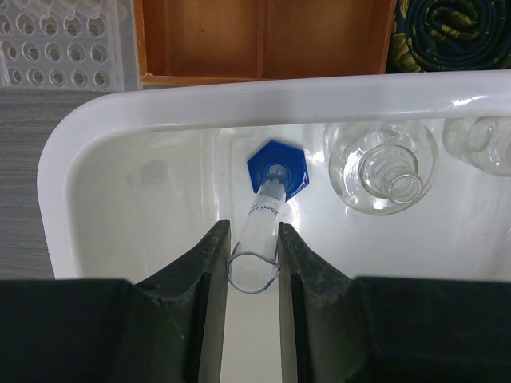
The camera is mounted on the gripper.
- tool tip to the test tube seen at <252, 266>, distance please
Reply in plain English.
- The gap from the gripper tips to the test tube seen at <252, 266> is around 2.2 cm.
